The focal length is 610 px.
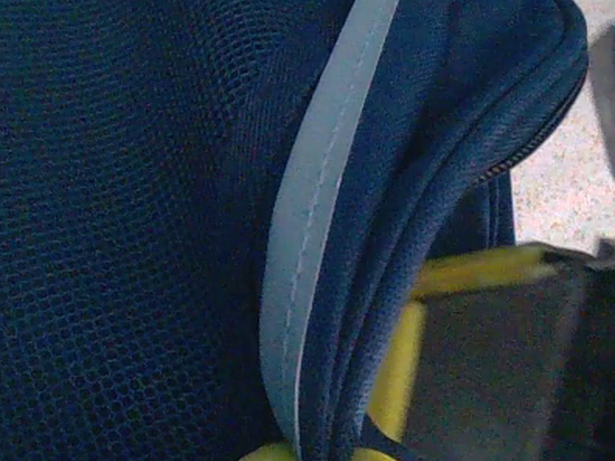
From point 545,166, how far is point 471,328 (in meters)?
0.27

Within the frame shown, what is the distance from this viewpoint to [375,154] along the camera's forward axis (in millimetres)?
97

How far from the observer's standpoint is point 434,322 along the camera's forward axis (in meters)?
0.14

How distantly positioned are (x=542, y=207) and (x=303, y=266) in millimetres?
312

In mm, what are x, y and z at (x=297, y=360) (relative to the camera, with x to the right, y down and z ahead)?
(-1, 19, 88)

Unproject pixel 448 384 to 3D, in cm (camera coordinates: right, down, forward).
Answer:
(3.3, 3.6, 13.8)

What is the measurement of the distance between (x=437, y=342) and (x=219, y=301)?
53mm

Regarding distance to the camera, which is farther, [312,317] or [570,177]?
[570,177]

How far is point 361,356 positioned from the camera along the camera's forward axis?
88 millimetres

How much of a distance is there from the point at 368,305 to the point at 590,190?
0.35 m

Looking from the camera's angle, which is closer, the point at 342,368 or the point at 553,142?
the point at 342,368

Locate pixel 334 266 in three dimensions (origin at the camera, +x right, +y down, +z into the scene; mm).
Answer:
(4, 5, 90)

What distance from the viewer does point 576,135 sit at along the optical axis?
1.279ft

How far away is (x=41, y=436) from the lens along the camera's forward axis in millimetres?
99

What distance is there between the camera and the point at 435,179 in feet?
0.32

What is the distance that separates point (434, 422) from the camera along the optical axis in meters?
0.14

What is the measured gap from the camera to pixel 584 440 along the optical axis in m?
0.14

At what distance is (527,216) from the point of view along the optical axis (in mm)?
360
